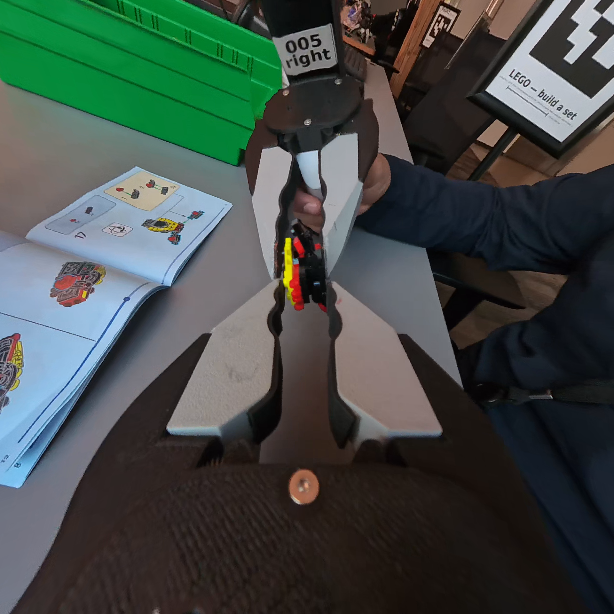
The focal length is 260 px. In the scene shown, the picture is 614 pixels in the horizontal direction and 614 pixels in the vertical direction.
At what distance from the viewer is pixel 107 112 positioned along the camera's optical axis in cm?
30.1

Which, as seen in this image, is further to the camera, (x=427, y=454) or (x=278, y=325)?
(x=278, y=325)

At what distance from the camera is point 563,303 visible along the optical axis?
0.276 meters

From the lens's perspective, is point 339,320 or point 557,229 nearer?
point 339,320

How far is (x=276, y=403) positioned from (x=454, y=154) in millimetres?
1208

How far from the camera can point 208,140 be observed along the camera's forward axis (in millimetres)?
313

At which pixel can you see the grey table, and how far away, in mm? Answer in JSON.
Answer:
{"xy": [206, 315], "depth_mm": 192}

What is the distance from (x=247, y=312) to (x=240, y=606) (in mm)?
80

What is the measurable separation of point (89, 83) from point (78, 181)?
0.138 metres

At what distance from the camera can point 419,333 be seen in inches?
10.00

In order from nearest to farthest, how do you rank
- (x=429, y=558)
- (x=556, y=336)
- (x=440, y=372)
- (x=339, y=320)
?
(x=429, y=558)
(x=440, y=372)
(x=339, y=320)
(x=556, y=336)

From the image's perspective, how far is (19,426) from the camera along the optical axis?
0.120m

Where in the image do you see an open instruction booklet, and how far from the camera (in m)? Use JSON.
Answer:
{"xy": [99, 265], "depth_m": 0.174}

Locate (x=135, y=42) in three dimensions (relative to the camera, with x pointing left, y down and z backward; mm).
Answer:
(163, -252, -245)

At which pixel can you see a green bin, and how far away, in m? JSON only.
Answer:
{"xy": [133, 76], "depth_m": 0.268}

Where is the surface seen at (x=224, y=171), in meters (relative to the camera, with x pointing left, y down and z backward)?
(0.103, -0.168, -0.320)

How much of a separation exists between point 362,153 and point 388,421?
16.4cm

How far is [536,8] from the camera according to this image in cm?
44.7

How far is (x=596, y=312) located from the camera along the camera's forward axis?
238 millimetres

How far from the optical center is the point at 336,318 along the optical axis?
0.336 ft
